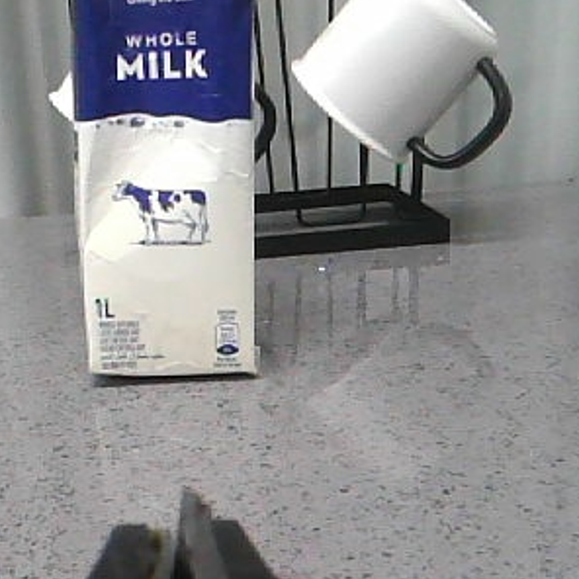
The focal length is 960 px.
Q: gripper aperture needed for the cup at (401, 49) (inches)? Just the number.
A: 4.5
